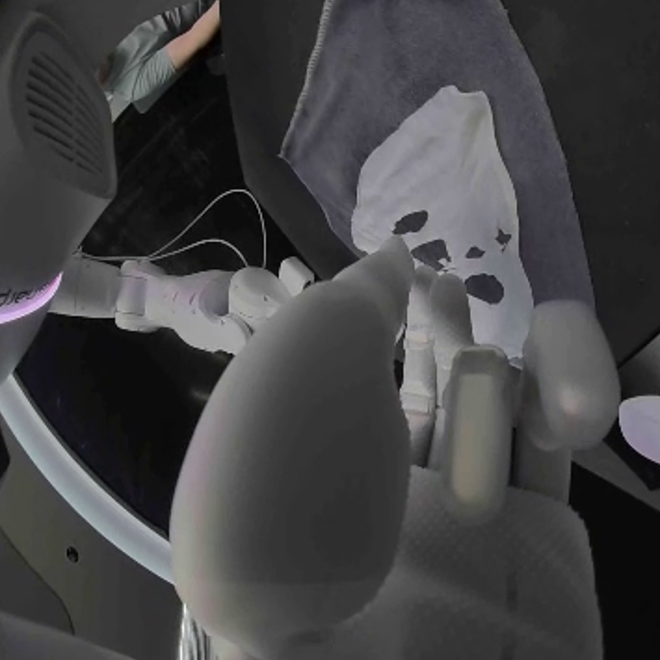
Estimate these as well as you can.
the surface at column 567, row 292 range from camera: 12.6 centimetres
further back: the surface at column 567, row 123 or the surface at column 419, row 227: the surface at column 419, row 227
depth to the surface at column 567, row 175: 8.8 centimetres
straight-line distance the surface at column 465, row 149 to the surface at column 567, row 175: 6.7 centimetres
the surface at column 512, row 220-the surface at column 337, row 149 closer to camera: the surface at column 512, row 220
camera-to-surface at column 465, row 149 distance: 13.4 centimetres
